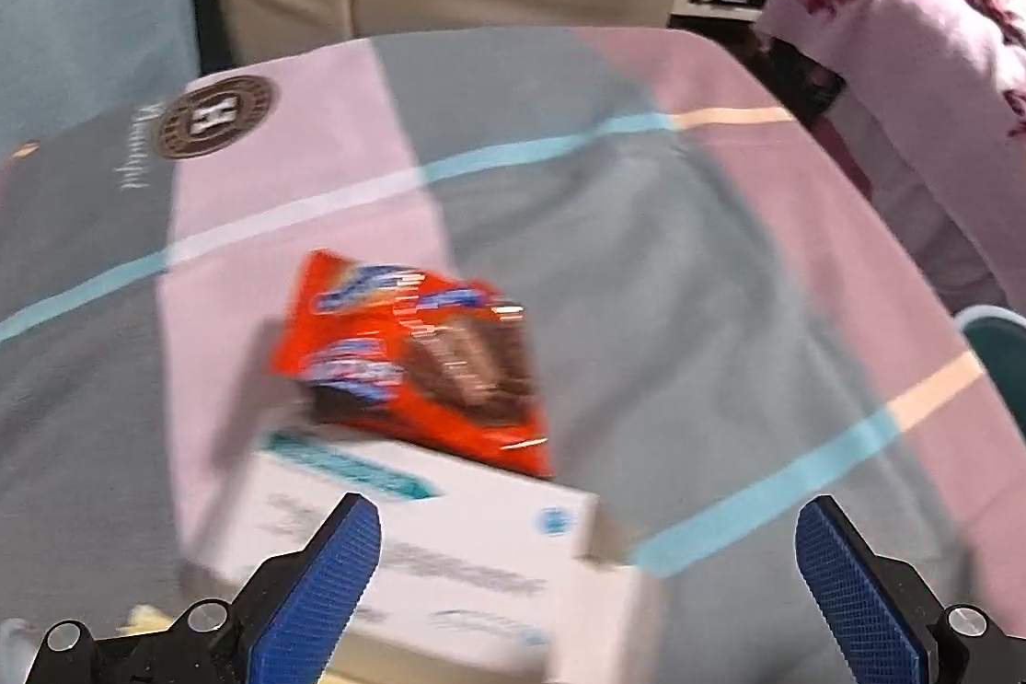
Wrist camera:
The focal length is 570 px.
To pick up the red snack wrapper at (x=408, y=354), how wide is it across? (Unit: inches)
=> roughly 2.1 inches
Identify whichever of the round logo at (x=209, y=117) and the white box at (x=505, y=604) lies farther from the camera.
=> The round logo is further.
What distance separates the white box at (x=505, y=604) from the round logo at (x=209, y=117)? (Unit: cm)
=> Around 32.2 centimetres.
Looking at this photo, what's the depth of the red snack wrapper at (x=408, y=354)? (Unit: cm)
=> The camera is 16.2 centimetres from the red snack wrapper at (x=408, y=354).
